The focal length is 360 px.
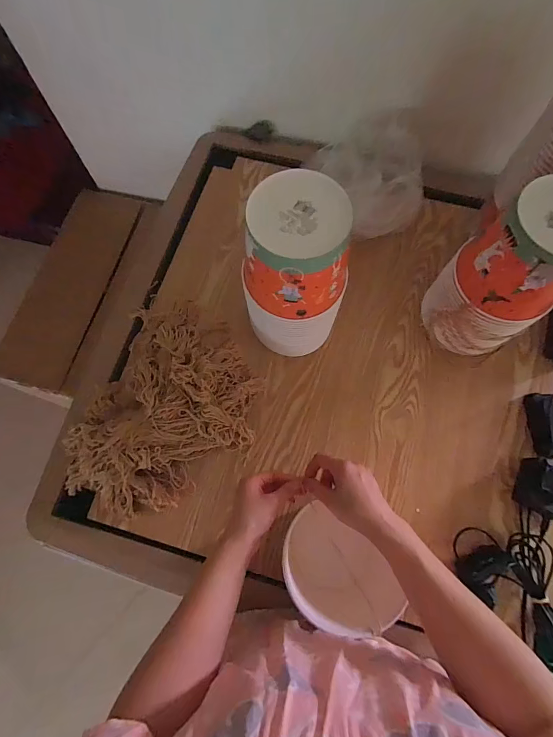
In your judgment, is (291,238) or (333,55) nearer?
(291,238)

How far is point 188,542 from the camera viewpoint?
589 mm

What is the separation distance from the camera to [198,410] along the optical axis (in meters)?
0.576

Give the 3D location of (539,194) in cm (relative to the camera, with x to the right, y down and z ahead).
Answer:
(32.4, -21.4, 44.8)

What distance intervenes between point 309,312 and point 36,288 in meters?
0.954

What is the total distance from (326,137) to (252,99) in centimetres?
23.0

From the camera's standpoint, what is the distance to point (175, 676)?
35.2 centimetres

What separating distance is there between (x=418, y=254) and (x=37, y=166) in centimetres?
208.7

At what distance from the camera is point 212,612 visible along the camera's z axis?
1.269ft

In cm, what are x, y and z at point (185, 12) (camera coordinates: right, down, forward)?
(-20.8, -80.9, 82.7)

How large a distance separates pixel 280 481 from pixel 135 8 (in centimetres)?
107.2

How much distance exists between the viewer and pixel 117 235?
3.785 feet

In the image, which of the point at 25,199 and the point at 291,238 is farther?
the point at 25,199

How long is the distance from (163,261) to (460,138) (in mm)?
652

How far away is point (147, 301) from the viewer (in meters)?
0.714

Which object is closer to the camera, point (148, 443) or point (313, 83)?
point (148, 443)

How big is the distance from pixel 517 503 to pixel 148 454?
60.4cm

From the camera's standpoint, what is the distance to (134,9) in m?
0.823

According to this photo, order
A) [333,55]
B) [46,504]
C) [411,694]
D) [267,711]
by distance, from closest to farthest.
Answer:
1. [267,711]
2. [411,694]
3. [46,504]
4. [333,55]

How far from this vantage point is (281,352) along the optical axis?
2.178 feet

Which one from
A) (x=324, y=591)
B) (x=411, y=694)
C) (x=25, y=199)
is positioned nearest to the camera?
(x=411, y=694)

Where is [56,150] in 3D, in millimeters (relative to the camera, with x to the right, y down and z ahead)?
(-1150, -1137, 1900)

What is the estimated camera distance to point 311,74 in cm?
82.3
